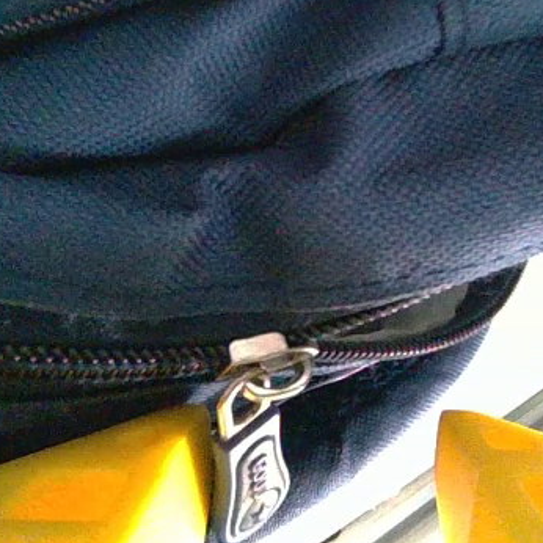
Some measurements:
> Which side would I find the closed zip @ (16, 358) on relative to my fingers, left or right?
The closed zip @ (16, 358) lies to the gripper's left.
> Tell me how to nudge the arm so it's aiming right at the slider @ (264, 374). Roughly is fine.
To point right at the slider @ (264, 374), I need to shift 8 mm left and 14 mm up.
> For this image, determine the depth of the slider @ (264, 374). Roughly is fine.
Measured from the camera, the slider @ (264, 374) is 86 mm away.
